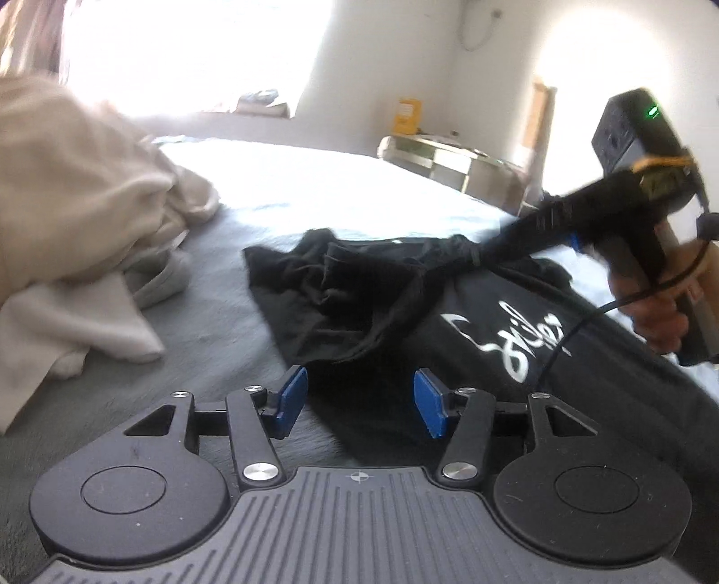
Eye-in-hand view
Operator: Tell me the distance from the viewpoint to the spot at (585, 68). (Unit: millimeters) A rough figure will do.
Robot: 1376 mm.
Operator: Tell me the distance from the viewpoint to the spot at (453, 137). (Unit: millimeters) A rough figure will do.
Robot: 2260 mm.
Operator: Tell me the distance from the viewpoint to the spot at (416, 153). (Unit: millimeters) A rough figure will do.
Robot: 2067 mm.
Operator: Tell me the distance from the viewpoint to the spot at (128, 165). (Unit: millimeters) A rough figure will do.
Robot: 255 mm.
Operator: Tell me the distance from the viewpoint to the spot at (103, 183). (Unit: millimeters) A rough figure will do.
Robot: 211 mm.
